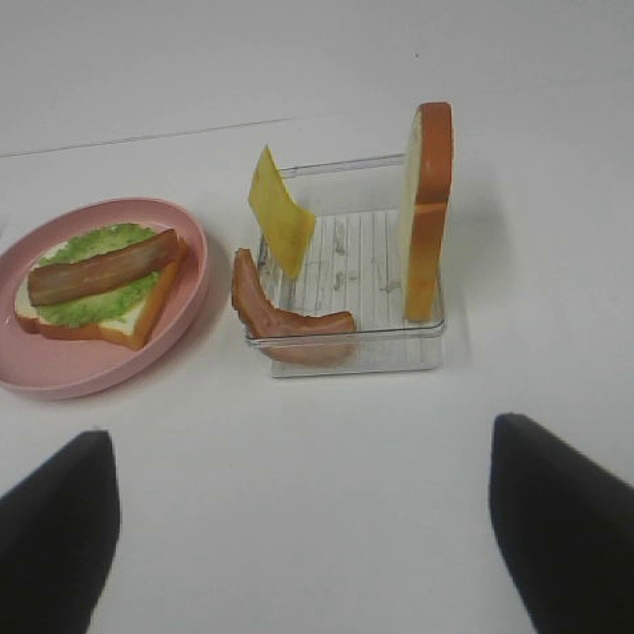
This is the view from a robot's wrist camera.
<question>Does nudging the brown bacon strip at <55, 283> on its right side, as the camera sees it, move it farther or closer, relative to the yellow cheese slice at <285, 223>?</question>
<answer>farther</answer>
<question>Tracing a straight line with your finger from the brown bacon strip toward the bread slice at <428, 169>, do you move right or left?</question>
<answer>right</answer>
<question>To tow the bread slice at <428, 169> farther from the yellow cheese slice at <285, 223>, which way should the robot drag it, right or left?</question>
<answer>right</answer>
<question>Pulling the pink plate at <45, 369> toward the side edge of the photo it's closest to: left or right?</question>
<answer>left</answer>
